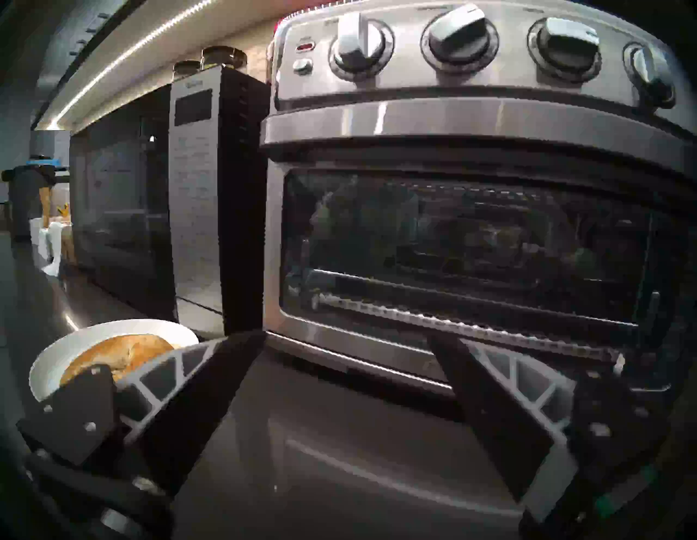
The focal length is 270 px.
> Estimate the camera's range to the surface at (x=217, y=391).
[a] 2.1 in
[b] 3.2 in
b
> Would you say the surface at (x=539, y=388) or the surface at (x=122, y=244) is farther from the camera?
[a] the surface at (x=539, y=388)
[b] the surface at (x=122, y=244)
b
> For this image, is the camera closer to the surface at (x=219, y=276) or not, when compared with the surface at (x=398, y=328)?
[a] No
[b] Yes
a
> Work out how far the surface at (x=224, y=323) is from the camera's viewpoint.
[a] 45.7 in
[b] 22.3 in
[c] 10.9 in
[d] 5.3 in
c
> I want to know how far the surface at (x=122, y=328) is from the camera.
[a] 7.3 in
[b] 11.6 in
b
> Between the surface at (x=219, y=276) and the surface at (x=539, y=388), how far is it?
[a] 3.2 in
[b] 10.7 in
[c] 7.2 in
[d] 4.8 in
b
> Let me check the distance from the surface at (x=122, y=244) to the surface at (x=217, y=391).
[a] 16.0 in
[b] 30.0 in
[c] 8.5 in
a
